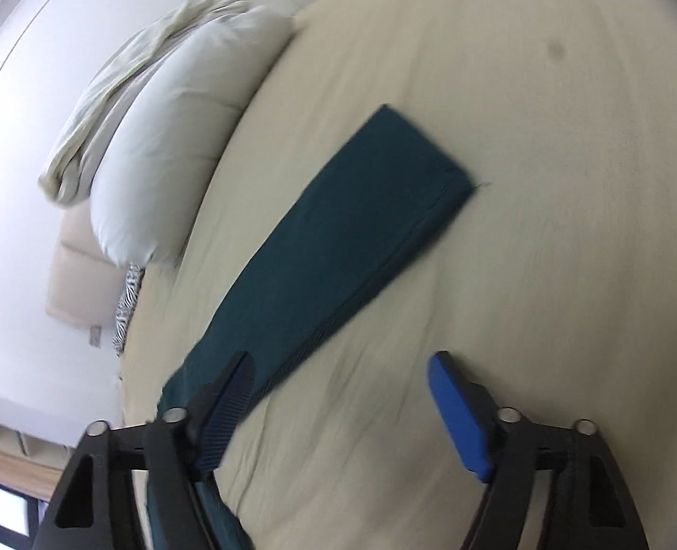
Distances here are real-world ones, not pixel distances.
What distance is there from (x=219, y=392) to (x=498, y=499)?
92mm

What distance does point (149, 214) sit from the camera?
1.356ft

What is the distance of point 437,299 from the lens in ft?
0.43

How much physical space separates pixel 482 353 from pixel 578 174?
0.291 ft

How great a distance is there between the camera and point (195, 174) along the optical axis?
44.0 cm

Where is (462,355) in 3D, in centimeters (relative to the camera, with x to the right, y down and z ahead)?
(5.3, 3.4, 11.6)

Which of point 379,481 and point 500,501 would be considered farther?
point 379,481

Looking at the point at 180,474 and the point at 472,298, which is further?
the point at 472,298

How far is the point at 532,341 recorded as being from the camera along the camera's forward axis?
0.10 meters

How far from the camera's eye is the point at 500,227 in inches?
4.63

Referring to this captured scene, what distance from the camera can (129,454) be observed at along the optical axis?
0.201 ft

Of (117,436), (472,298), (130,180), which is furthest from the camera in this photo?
(130,180)

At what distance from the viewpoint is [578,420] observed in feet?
0.23

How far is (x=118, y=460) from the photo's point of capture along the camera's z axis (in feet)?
0.20

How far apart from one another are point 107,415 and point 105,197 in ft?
8.15

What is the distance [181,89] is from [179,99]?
21 millimetres

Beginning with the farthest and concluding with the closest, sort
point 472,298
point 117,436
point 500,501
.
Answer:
point 472,298
point 117,436
point 500,501

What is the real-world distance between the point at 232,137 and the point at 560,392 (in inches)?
21.99

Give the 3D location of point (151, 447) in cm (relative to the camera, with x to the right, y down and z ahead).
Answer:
(-5.2, 4.7, 6.0)

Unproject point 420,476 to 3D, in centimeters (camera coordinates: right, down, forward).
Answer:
(3.7, 9.1, 10.9)

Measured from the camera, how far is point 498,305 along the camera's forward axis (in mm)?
110

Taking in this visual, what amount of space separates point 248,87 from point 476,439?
22.97 inches

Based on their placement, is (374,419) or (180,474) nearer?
(180,474)
